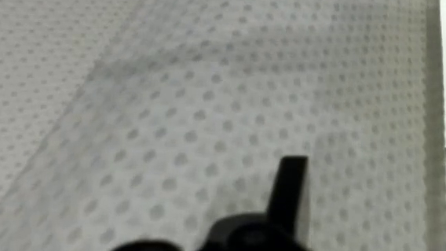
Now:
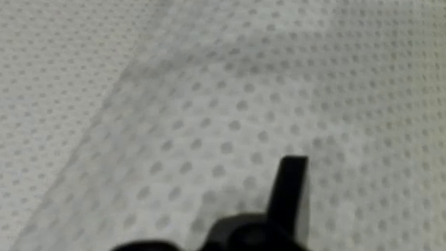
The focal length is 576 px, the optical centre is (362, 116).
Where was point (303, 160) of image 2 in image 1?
on the gripper
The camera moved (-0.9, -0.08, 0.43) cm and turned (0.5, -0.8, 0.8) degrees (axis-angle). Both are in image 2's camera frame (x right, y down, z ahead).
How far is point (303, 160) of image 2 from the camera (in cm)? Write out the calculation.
In image 1: it moves with the camera, so can't triangulate
Depth by eye ≈ 14.9 cm
